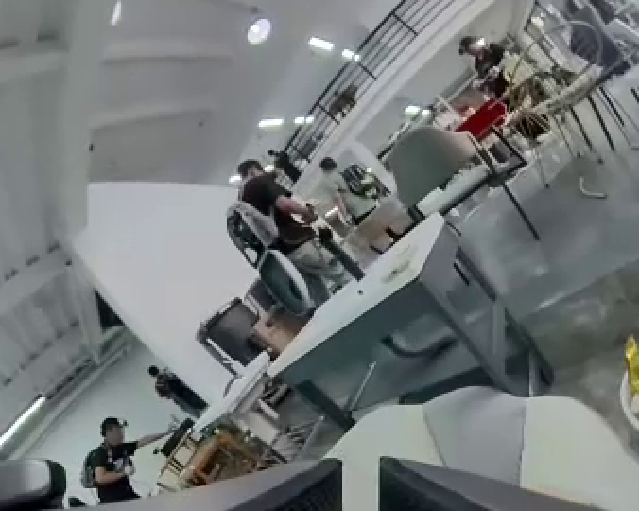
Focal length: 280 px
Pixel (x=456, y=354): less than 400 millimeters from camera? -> no
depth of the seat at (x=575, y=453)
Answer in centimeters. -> around 33.7 centimeters
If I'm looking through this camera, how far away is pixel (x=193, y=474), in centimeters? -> around 124.9 centimeters
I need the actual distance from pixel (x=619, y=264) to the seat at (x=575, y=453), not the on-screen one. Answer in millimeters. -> around 678 millimeters
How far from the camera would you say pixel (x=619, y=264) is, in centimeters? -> around 64.2 centimeters
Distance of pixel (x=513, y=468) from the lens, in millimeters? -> around 455 millimeters
